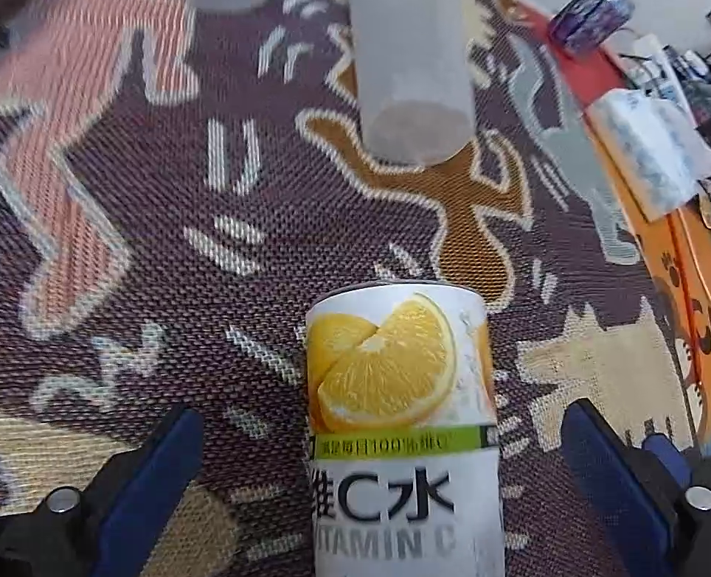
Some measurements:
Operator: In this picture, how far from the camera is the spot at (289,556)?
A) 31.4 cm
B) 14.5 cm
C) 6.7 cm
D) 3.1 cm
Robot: B
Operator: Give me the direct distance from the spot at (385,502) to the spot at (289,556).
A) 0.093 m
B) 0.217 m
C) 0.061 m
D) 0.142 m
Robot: C
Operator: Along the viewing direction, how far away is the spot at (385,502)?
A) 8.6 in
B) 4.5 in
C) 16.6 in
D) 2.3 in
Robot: B
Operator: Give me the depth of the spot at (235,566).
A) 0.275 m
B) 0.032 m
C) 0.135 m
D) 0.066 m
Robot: C
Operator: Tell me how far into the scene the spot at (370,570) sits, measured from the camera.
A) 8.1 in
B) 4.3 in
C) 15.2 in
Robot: B
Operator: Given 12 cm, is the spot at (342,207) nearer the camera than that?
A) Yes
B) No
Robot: B
